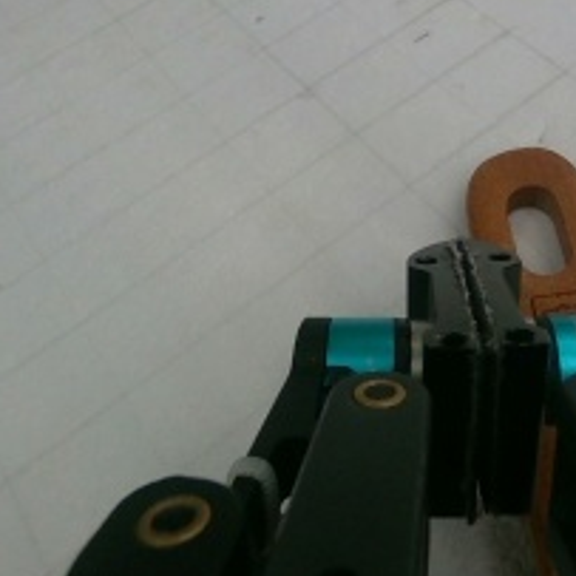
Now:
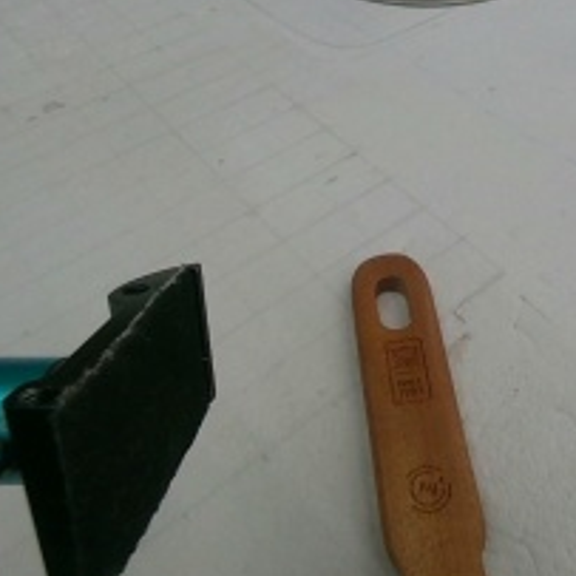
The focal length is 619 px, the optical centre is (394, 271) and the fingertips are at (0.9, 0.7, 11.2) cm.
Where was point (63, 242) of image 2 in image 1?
[48, 149]
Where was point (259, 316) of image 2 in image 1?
[327, 252]
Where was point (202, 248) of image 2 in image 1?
[238, 150]
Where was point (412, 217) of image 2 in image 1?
[550, 88]
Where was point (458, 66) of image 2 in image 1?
out of view
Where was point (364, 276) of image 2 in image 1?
[487, 187]
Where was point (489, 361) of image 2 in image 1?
out of view
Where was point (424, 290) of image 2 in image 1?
out of view
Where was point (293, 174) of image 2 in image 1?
[364, 33]
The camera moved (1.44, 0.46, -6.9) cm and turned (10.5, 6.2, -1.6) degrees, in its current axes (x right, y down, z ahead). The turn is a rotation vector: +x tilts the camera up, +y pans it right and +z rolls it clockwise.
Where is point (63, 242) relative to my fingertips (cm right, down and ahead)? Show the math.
Match in image 1: (48, 149)
Lens distortion: small
Corrected for the turn = (48, 149) rotated by (-10.5, -6.2, 1.6) degrees = (-35, 249)
Parallax in x = -35 − 63 = -98 px
Pixels from centre = -35 − 394 = -429 px
Depth = (focal length × move right − pixels from centre × move ahead) ÷ parallax = (619 × 1.44 − (-429) × (-6.9)) ÷ (-98) = (891.36 − 2960.1) ÷ (-98) = -2068.74 ÷ (-98) = 21.1 cm
Right of the camera = (x − centre x) × depth ÷ focal length = (63 − 394) × 21.1 ÷ 619 = -11.3 cm
Down from the camera = (y − centre y) × depth ÷ focal length = (242 − 271) × 21.1 ÷ 619 = -1.0 cm
Offset = (right, down, depth) − fingertips = (-11.3, -1.0, 21.1) − (0.9, 0.7, 11.2) = (-12.2, -1.7, 9.9) cm
Between the fingers? no
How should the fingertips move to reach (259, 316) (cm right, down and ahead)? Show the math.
Match in image 1: (327, 252)
Lens distortion: small
Corrected for the turn = (327, 252) rotated by (-10.5, -6.2, 1.6) degrees = (256, 364)
Parallax in y = 364 − 316 = 48 px
Pixels from centre = 364 − 271 = 93 px
Depth = (focal length × move down − pixels from centre × move ahead) ÷ parallax = (619 × 0.46 − 93 × (-6.9)) ÷ 48 = (284.74 − (-641.7)) ÷ 48 = 926.44 ÷ 48 = 19.3 cm
Right of the camera = (x − centre x) × depth ÷ focal length = (259 − 394) × 19.3 ÷ 619 = -4.2 cm
Down from the camera = (y − centre y) × depth ÷ focal length = (316 − 271) × 19.3 ÷ 619 = 1.4 cm
Offset = (right, down, depth) − fingertips = (-4.2, 1.4, 19.3) − (0.9, 0.7, 11.2) = (-5.1, 0.7, 8.1) cm
Between the fingers? no
